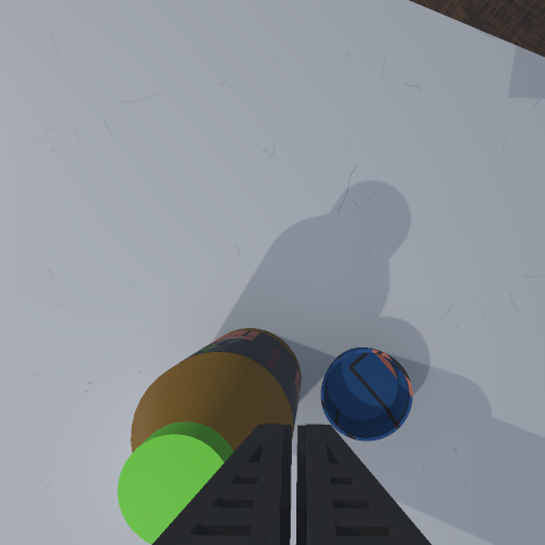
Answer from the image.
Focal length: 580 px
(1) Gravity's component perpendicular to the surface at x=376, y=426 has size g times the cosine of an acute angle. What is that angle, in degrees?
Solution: 85
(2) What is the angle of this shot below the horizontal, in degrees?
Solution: 85
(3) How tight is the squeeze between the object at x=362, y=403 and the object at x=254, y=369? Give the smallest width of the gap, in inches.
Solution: 0.4
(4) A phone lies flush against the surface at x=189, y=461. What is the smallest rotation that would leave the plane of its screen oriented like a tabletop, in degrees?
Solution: 0
